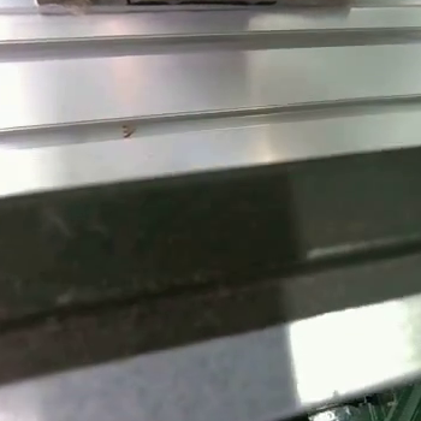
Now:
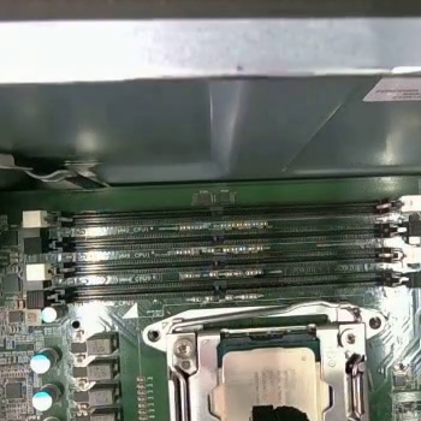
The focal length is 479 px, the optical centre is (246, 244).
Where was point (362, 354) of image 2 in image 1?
out of view
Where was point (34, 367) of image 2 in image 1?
out of view
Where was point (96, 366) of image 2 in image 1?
out of view
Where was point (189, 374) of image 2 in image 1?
out of view
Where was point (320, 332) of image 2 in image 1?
out of view
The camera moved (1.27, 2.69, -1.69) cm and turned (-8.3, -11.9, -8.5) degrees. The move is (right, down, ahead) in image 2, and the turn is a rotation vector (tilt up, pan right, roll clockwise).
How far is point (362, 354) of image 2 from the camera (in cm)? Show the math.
Same point in image 1: out of view, so can't triangulate
Estimated depth ≈ 20.0 cm
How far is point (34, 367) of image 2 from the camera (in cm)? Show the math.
Same point in image 1: out of view, so can't triangulate
Estimated depth ≈ 18.9 cm
